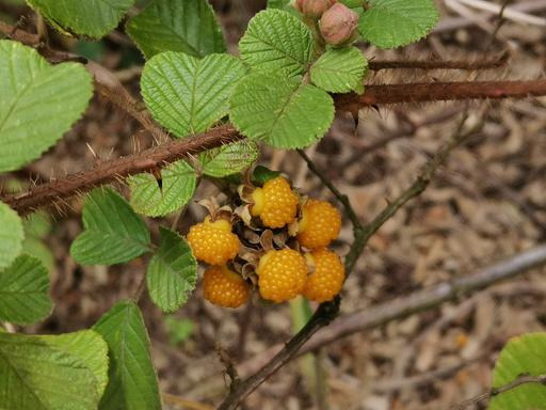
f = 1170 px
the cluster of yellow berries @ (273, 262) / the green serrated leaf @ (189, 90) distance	4.5 cm
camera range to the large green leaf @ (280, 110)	24.4 cm
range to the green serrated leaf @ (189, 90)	27.3 cm
